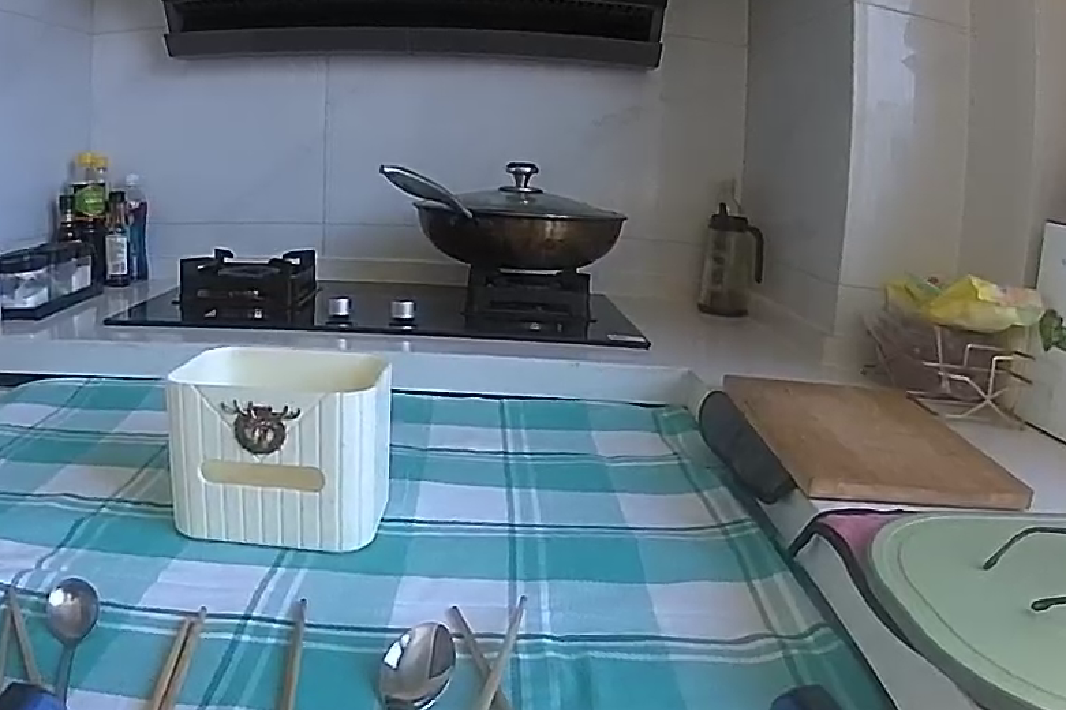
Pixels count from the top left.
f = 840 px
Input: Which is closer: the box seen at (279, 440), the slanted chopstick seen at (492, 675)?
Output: Of the box seen at (279, 440) and the slanted chopstick seen at (492, 675), the lower depth value goes to the slanted chopstick.
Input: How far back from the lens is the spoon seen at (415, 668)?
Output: From where the picture was taken, the spoon seen at (415, 668) is about 45.4 centimetres away.
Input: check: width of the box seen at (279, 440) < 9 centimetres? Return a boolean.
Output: False
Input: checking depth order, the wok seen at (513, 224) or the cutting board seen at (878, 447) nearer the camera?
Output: In the depth comparison of the wok seen at (513, 224) and the cutting board seen at (878, 447), the closer one is the cutting board.
